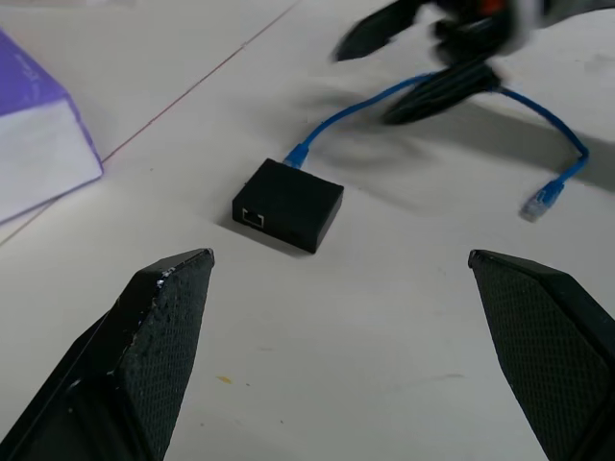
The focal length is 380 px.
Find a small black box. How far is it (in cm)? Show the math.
Position in the image: (284, 202)
Edge pixels: (245, 185), (330, 221)
Size in the image = √((330 − 245)² + (221 − 185)²) = 92 px
Physical size ≈ 5.4 cm
Distance from the camera = focal length × physical size / size in the image = 380 × 5.4 / 92 = 22.3 cm
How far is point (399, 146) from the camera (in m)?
0.28
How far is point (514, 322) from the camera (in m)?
0.08
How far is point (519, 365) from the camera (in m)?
0.08
